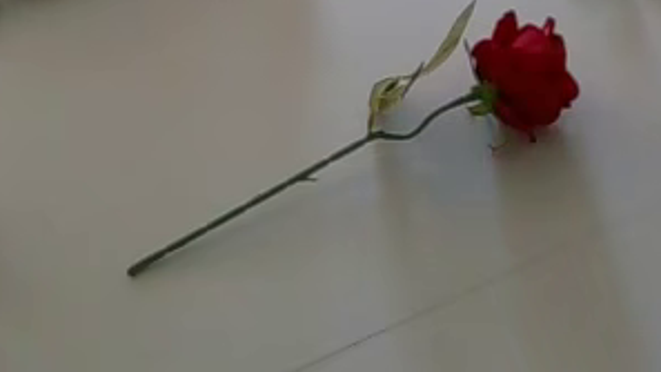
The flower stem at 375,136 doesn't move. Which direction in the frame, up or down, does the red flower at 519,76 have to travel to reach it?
down
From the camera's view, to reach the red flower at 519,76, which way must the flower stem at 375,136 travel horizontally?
right
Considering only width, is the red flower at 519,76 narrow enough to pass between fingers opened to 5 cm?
nope
